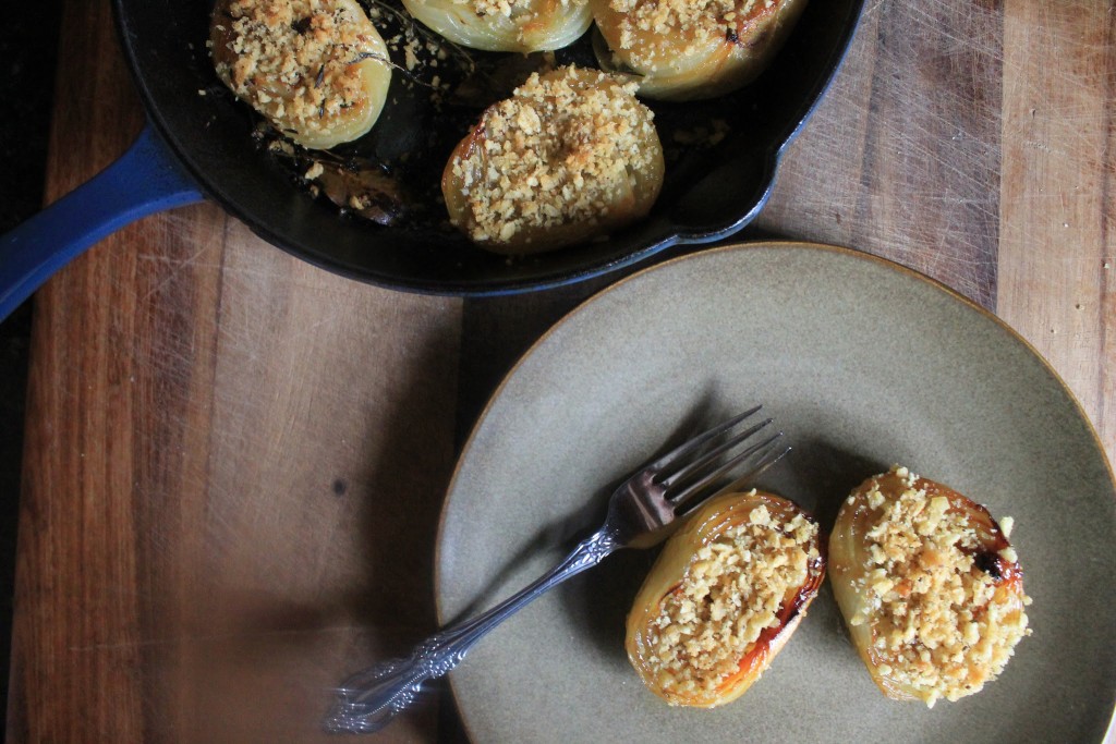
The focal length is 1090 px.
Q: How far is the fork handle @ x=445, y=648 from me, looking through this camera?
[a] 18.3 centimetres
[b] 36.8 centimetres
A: [b]
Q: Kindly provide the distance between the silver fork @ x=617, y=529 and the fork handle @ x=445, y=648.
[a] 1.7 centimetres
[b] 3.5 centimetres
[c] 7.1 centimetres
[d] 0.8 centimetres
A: [c]
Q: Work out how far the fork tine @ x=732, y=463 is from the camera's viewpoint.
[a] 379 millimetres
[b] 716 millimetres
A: [a]
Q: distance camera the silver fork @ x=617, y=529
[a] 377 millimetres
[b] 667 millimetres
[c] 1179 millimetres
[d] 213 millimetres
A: [a]
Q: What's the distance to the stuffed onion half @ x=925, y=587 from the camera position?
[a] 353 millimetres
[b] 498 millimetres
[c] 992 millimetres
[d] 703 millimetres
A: [a]
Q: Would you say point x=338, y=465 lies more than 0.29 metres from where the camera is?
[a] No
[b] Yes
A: [b]
